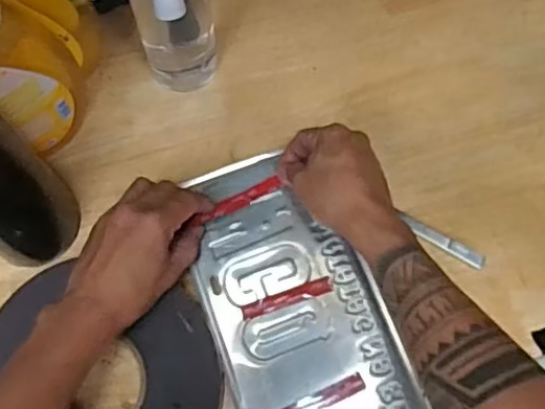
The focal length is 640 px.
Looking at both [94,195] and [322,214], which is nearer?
[322,214]

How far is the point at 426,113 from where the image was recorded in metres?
0.606

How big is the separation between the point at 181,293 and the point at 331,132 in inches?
7.10

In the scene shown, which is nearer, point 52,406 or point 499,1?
point 52,406

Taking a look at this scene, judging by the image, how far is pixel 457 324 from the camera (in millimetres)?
391

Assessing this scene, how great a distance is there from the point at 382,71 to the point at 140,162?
0.248 meters

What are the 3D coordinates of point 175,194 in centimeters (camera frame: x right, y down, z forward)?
(-7.4, -0.9, 48.3)

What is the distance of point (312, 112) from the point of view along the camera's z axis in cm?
60.5

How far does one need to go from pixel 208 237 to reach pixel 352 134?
154 millimetres

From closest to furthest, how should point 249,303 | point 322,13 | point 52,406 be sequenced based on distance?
1. point 52,406
2. point 249,303
3. point 322,13

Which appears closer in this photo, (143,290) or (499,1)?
(143,290)

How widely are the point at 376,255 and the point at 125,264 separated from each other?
16.9 centimetres

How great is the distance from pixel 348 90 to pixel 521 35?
0.183 meters

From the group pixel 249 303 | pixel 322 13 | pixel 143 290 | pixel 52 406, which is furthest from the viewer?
pixel 322 13

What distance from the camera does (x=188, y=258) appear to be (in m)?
0.500

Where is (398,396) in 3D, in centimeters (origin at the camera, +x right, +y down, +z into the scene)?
(9.5, 14.4, 53.1)

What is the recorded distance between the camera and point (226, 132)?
0.598 meters

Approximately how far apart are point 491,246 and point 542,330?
2.89 inches

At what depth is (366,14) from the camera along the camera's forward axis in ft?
2.106

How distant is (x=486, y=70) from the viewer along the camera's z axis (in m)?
0.620

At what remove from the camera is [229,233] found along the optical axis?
1.795 ft

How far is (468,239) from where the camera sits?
1.880 feet

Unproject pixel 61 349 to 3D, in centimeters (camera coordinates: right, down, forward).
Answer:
(-13.5, 9.0, 41.7)
